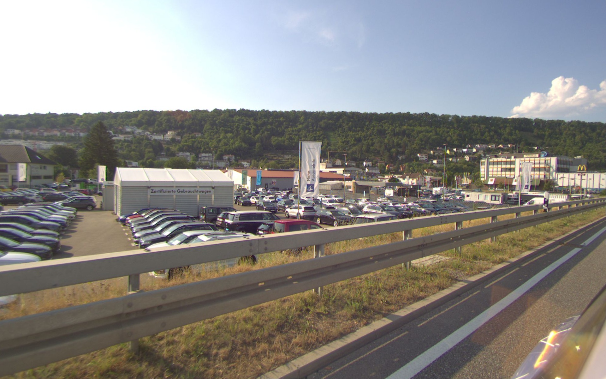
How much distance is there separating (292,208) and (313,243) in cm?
1735

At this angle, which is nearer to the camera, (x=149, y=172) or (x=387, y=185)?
(x=149, y=172)

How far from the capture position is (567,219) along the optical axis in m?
12.0

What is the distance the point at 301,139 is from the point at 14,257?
55.8 ft

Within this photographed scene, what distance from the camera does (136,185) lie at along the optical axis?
31329 mm

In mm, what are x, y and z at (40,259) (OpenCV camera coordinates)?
(-10632, 2918, 12882)

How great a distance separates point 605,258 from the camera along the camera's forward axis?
6595 millimetres

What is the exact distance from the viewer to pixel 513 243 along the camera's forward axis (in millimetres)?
7366

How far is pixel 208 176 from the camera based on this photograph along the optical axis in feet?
122

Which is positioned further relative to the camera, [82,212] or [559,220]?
[82,212]

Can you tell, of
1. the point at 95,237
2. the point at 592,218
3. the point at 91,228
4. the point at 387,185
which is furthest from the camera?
the point at 387,185

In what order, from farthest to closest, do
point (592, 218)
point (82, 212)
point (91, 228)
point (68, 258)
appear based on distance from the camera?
1. point (82, 212)
2. point (91, 228)
3. point (68, 258)
4. point (592, 218)

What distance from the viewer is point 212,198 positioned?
1404 inches

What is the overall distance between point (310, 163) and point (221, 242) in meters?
11.4

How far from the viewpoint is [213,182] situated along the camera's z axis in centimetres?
3559

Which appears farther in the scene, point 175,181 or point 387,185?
point 387,185

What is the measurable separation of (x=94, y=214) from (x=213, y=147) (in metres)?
25.7

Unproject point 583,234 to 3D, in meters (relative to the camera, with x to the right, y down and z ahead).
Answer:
(8.94, 1.48, 9.85)

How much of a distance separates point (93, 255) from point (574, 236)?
20767mm

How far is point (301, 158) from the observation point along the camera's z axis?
23.6 metres

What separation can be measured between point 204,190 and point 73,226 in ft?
40.6

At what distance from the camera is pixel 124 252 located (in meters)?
17.6

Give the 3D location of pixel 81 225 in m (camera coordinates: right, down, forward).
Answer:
(-18.99, 3.37, 27.43)
